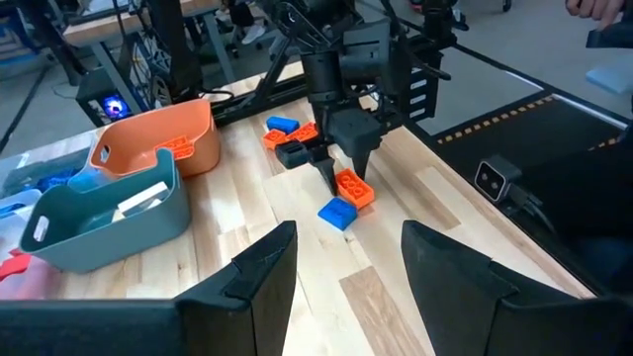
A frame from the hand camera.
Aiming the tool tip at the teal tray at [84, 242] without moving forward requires 0.32m left and 0.16m down.
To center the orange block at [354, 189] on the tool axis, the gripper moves 0.04m right and 0.12m down.
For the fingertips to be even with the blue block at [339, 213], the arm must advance 0.31m.
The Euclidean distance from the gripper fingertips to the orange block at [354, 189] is 0.36m.
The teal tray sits 0.41m from the camera.
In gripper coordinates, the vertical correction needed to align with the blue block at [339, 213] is 0.14m down.
